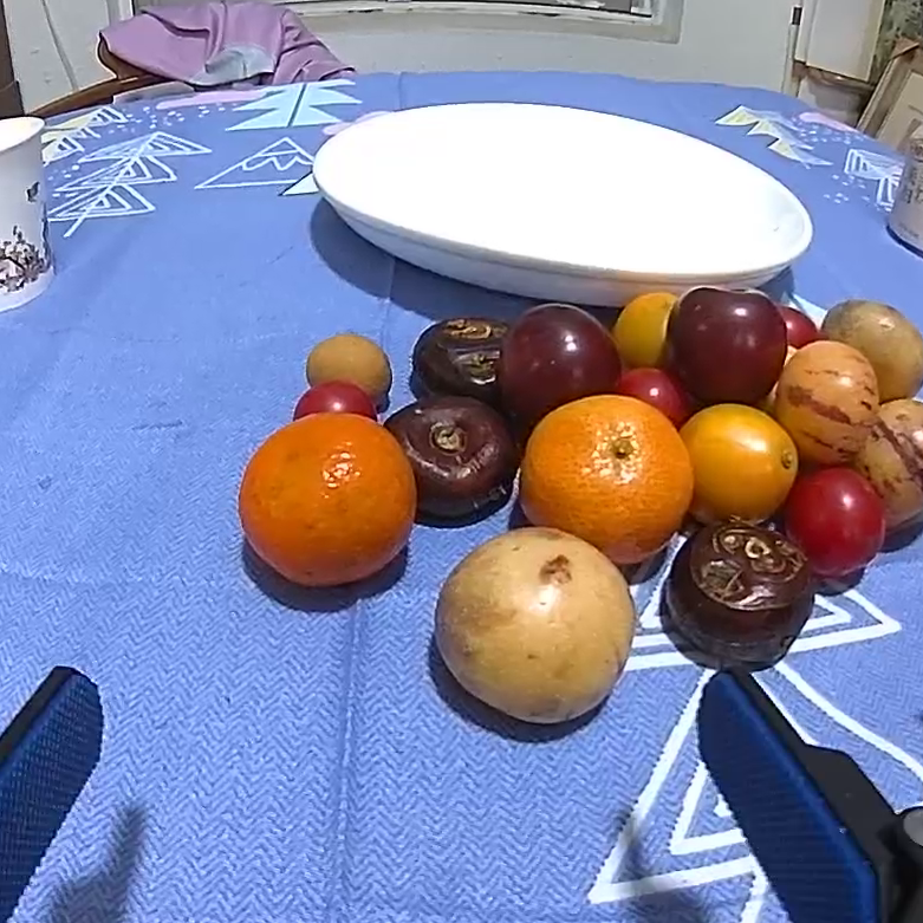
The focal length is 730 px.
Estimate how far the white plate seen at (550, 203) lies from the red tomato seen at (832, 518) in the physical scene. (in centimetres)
25.5 centimetres.

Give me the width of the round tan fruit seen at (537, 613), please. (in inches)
1.7 inches.

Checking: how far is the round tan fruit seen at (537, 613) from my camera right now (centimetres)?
14.9 centimetres.

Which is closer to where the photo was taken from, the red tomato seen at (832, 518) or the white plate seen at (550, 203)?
The red tomato.

